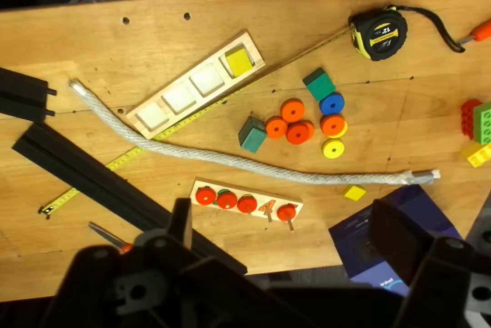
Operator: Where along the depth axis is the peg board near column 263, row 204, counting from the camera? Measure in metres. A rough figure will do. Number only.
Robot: 0.64
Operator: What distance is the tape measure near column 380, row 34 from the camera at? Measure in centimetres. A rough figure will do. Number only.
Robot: 43
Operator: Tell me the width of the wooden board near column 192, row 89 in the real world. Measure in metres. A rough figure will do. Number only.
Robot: 0.06
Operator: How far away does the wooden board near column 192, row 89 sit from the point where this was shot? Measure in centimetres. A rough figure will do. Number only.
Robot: 49
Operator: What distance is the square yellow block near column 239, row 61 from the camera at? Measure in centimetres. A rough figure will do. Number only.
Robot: 47
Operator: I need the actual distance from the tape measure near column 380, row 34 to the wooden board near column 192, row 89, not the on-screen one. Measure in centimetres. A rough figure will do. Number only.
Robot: 26
